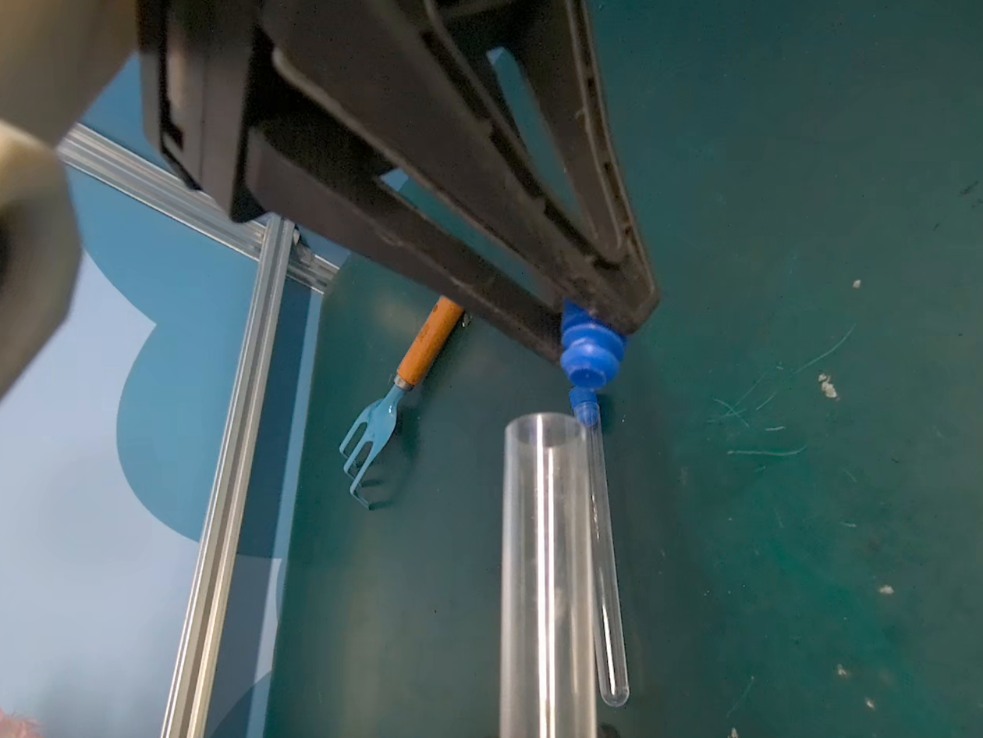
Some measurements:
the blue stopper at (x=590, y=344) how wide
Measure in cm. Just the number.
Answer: 1.3
